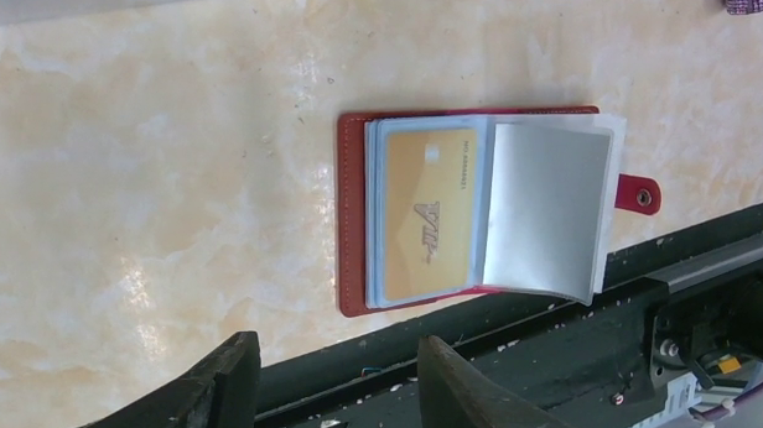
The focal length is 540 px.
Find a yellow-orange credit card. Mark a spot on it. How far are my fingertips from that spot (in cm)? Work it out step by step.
Where the fingertips would meet: at (334, 350), depth ≈ 14.9 cm
Yellow-orange credit card: at (432, 160), depth ≈ 26.8 cm
Forward = object depth − fingertip depth = 26.8 − 14.9 = 11.9 cm
Right of the fingertips ≈ 4.9 cm
Down from the fingertips ≈ -8.0 cm
Total distance = √(forward² + right² + down²) = √(11.9² + 4.9² + (-8.0)²) = 15.2 cm
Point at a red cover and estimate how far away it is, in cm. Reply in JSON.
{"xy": [637, 188], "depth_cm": 30.1}
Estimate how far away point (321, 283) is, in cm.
27.7
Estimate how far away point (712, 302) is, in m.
0.40
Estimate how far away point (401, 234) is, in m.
0.27
